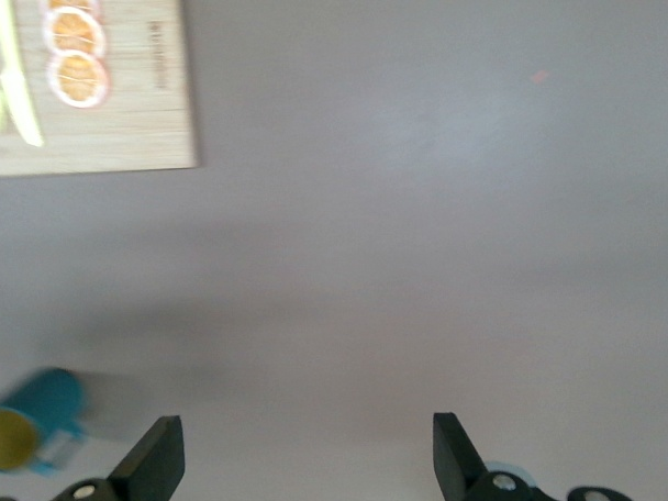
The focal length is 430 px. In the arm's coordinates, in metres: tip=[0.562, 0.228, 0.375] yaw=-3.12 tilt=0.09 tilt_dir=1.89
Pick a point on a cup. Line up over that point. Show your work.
Cup: at (31, 421)
Spot straight below the gripper: (317, 254)
Offset right in the picture ≈ -0.311 m
Offset up in the picture ≈ -0.160 m
Picture right, in the arm's axes = (cos(yaw), sin(yaw)) = (cos(-3.12), sin(-3.12)) = (-1.000, -0.022)
Picture up, in the arm's axes = (-sin(yaw), cos(yaw)) = (0.022, -1.000)
Move = offset right · picture right + offset up · picture up = -0.311 · (-1.000, -0.022) + (-0.160) · (0.022, -1.000) = (0.307, 0.167) m
Goal = tip + move = (0.562, 0.228) + (0.307, 0.167) = (0.869, 0.395) m
Length of the move = √(0.307² + 0.167²) = 0.349 m
Already lined up (within 0.02 m)? 0.349 ≥ 0.02, so no
